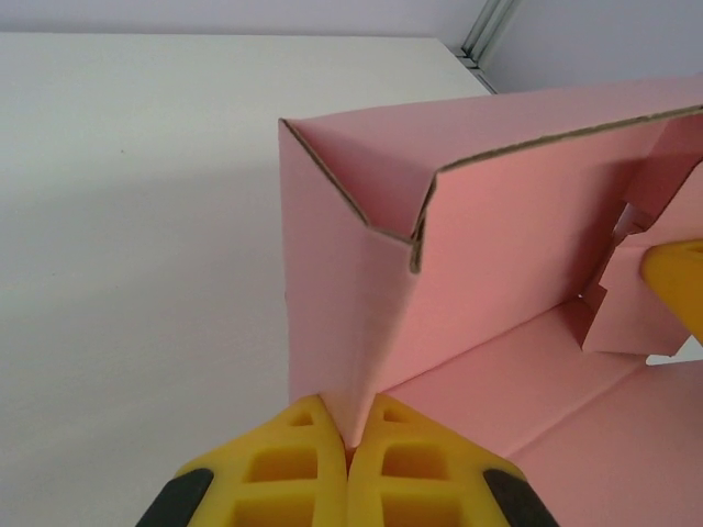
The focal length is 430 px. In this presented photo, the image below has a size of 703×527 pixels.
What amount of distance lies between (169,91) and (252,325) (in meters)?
0.261

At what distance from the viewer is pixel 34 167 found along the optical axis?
0.323m

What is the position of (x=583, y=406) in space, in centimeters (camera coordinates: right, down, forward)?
(9.2, 5.6, 16.6)

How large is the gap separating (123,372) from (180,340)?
0.127 feet

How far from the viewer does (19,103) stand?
0.352m

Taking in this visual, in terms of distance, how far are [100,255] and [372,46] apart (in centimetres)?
47.7

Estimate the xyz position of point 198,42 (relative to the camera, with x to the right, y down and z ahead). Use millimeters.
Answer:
(-167, -248, 479)

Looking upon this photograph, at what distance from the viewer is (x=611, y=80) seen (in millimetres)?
587

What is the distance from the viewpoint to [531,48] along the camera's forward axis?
0.673 m

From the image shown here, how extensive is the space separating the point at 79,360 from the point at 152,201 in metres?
0.136

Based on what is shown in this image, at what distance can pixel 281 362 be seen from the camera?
30.2cm

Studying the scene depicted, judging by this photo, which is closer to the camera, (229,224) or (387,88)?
(229,224)

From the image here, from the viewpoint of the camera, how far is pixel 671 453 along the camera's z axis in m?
0.158

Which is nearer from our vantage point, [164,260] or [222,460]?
[222,460]

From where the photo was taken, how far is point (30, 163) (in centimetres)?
32.5

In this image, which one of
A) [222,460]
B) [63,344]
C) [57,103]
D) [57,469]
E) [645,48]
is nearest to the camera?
[222,460]

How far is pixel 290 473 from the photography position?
0.073m
